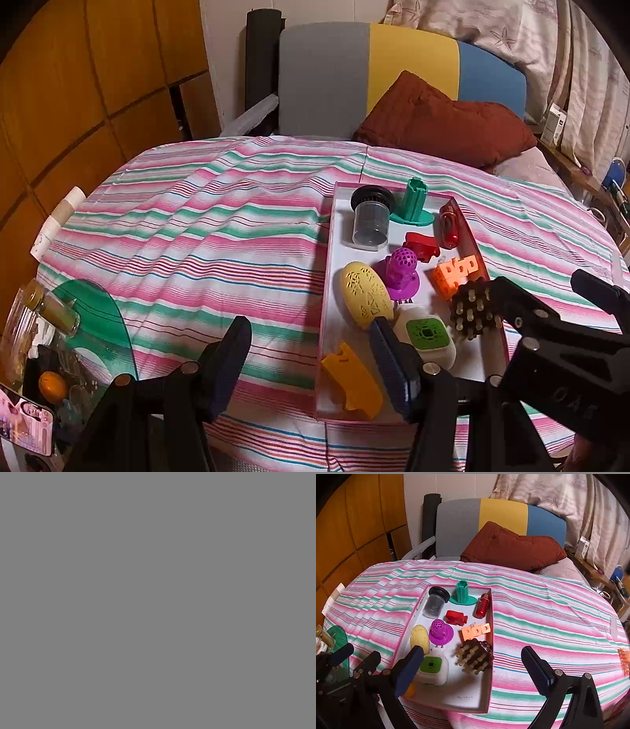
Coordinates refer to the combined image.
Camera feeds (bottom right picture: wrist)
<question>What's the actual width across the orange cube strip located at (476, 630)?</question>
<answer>27 millimeters.</answer>
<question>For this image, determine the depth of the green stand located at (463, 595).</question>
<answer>297 millimeters.</answer>
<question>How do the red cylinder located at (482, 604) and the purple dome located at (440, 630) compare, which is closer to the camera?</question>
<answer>The purple dome.</answer>
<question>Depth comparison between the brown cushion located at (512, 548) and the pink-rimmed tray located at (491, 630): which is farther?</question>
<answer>The brown cushion.</answer>
